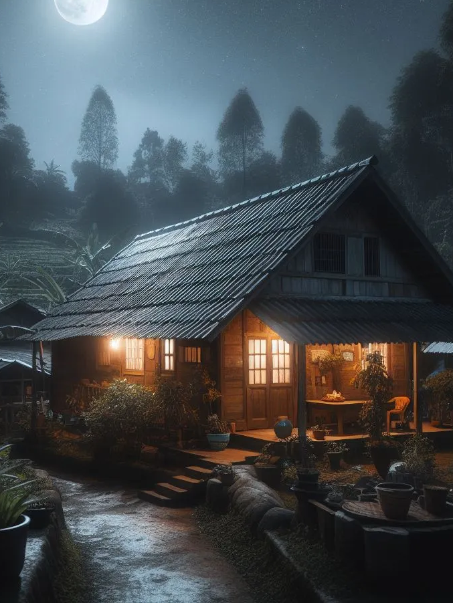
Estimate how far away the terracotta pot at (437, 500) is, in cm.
754.7
